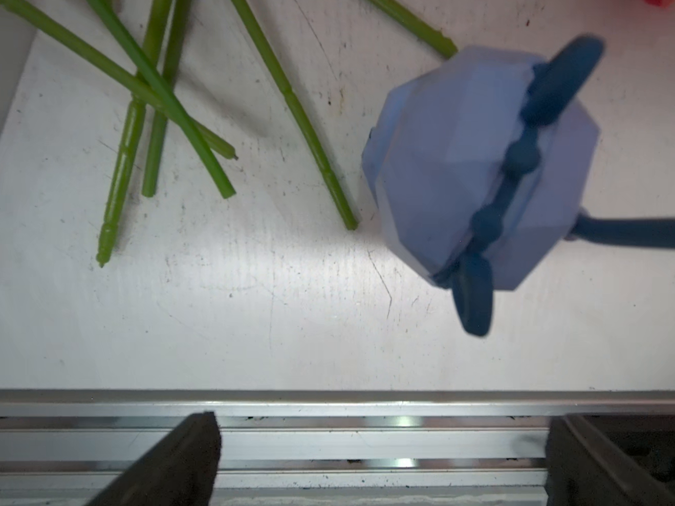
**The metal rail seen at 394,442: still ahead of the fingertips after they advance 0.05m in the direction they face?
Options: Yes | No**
Yes

